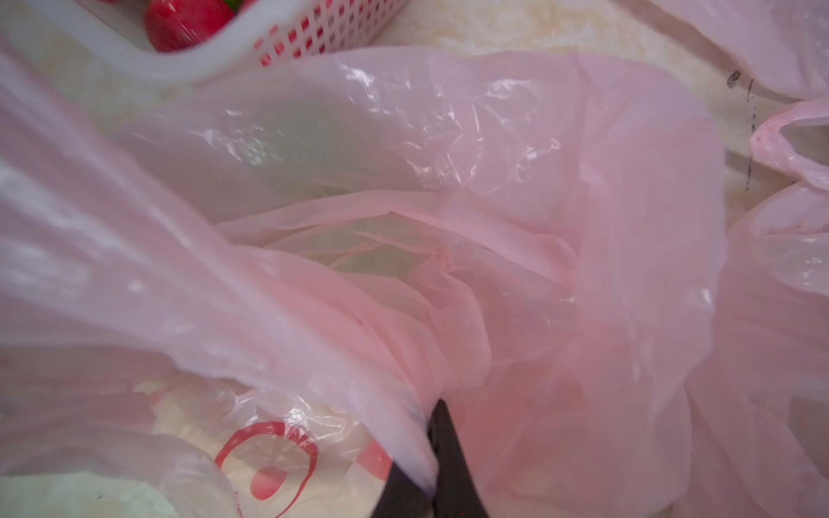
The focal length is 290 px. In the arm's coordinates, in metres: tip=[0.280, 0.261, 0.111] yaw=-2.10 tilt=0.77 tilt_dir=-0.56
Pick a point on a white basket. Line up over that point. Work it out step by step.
White basket: at (280, 29)
Going straight down, the gripper lands at: (409, 388)
Offset right in the image ≈ -0.067 m
Offset up in the image ≈ 0.160 m
Image right, in the arm's axes = (cos(yaw), sin(yaw)) = (cos(-2.10), sin(-2.10)) = (-0.505, -0.863)
Image up, in the arm's axes = (-sin(yaw), cos(yaw)) = (0.863, -0.505)
Move = offset right × image right + offset up × image up = -0.067 × (-0.505, -0.863) + 0.160 × (0.863, -0.505) = (0.172, -0.023) m
New position = tip + move = (0.280, 0.261) + (0.172, -0.023) = (0.452, 0.238) m
Length of the move = √(0.172² + (-0.023)²) = 0.174 m
Lined up already (within 0.02 m)? 0.174 ≥ 0.02, so no
